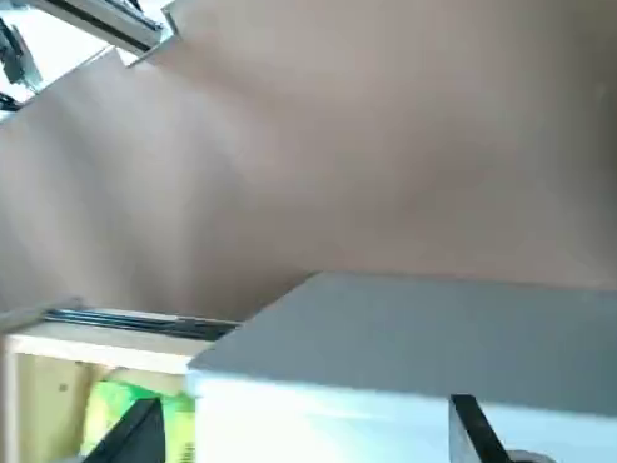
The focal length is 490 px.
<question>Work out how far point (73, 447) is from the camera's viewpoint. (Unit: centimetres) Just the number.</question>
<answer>46.9</answer>
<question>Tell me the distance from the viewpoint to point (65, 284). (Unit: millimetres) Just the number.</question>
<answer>695</answer>
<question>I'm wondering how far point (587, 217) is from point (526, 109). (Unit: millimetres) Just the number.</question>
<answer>140</answer>
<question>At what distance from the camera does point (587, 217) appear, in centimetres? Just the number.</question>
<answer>52.4</answer>
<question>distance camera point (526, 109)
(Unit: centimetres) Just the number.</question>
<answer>53.3</answer>
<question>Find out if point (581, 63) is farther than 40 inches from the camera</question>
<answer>Nope</answer>
